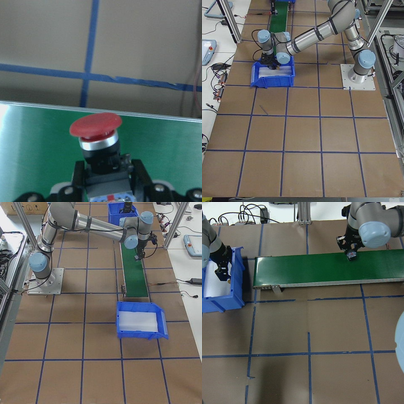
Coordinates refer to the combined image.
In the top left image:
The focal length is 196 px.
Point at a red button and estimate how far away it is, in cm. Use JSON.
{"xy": [96, 128], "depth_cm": 13.8}
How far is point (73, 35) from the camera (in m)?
0.280
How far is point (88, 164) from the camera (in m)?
0.149
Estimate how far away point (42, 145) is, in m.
0.225
